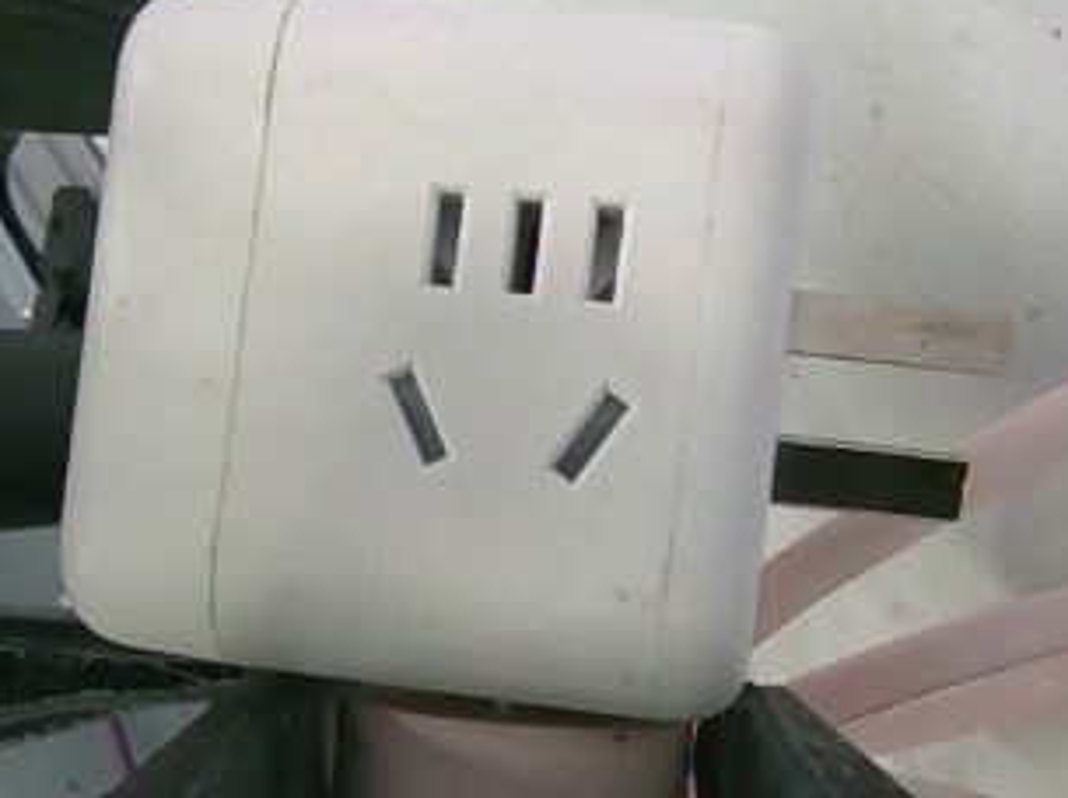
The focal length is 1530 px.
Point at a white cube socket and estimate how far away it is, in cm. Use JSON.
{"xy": [449, 201], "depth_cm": 12.0}
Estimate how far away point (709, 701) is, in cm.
12.2
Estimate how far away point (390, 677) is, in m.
0.124
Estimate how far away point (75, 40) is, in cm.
15.4
